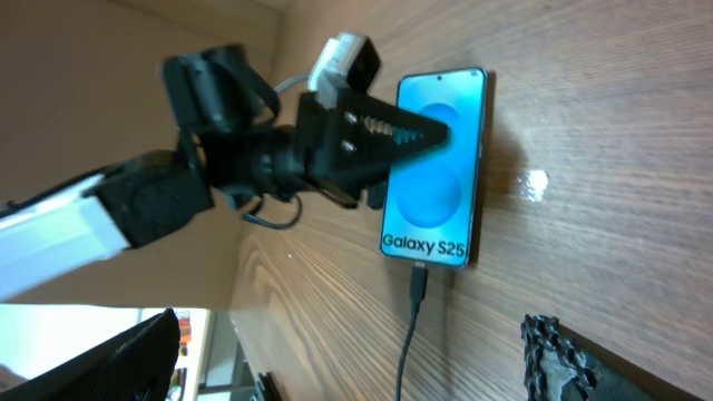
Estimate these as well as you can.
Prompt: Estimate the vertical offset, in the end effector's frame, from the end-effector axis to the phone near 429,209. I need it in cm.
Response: In the end effector's frame, the vertical correction needed to align with the phone near 429,209 is 4.8 cm down.

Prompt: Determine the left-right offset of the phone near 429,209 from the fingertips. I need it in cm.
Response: The left-right offset of the phone near 429,209 with respect to the end effector is 5.6 cm right.

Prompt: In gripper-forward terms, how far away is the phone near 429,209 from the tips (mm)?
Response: Only counting the approach direction, the phone near 429,209 is forward of the fingertip plane by 170 mm.

